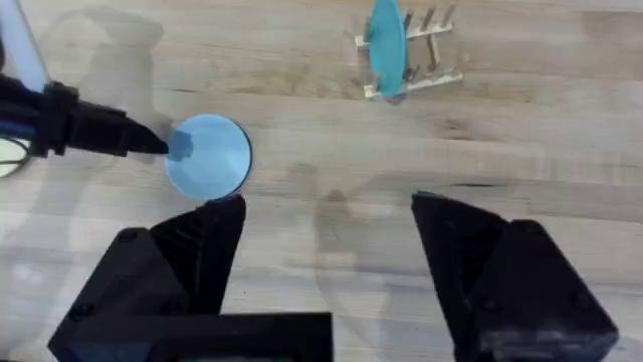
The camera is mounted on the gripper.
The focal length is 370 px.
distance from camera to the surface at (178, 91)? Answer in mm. Its depth is about 502 millimeters.
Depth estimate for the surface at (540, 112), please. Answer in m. Roughly 0.476 meters.
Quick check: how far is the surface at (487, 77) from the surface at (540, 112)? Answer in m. approx 0.080 meters
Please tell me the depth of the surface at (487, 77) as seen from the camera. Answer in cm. It's roughly 48.3 centimeters from the lens.
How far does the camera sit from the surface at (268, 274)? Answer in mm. Looks like 479 millimeters.
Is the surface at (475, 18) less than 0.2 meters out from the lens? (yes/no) no
